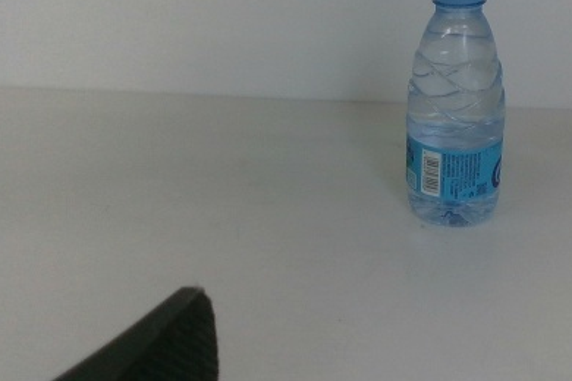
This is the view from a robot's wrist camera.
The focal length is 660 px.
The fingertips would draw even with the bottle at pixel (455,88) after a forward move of 29.6 cm.
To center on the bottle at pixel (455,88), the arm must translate right.
